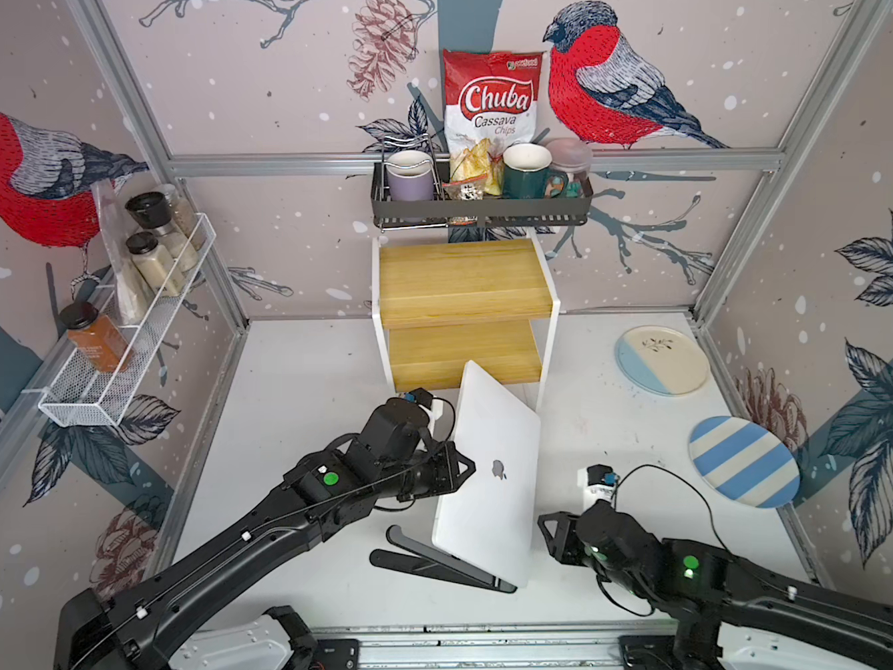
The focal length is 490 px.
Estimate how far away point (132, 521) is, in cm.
85.9
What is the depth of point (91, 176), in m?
0.78
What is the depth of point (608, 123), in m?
0.93
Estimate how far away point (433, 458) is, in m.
0.65
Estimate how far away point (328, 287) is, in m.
1.22
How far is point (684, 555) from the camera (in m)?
0.57
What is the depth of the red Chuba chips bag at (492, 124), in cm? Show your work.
Endpoints: (445, 124), (538, 124)
Physical span ≈ 16.9 cm
Apparent span = 538 - 445 = 93 px
Depth = focal length · physical span / apparent span = 490 · 16.9 / 93 = 89.0 cm
